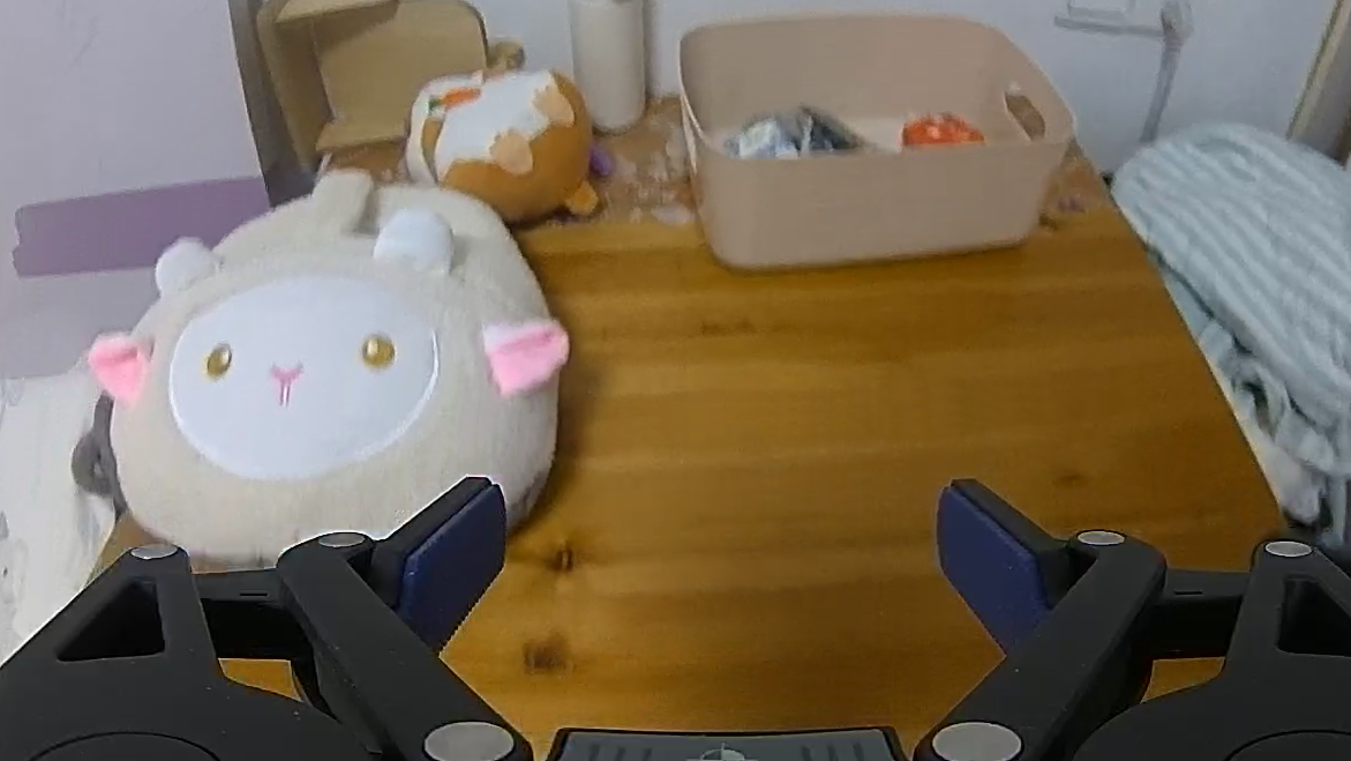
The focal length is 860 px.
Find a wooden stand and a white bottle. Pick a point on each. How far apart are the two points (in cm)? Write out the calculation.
Wooden stand: pixel (357, 73), depth ≈ 72.2 cm
White bottle: pixel (606, 43), depth ≈ 73.0 cm
Difference in the image plane ≈ 23.8 cm
Depth difference = 73.0 − 72.2 = 0.8 cm
Total distance = √(difference in the image plane² + depth difference²) = √(23.8² + 0.8²) = 23.8 cm
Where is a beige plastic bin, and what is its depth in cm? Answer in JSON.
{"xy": [875, 215], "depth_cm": 64.4}
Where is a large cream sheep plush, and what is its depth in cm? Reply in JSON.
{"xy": [323, 373], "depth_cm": 39.9}
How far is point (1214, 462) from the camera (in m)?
0.582
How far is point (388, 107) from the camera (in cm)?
74.7
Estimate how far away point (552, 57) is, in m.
0.783
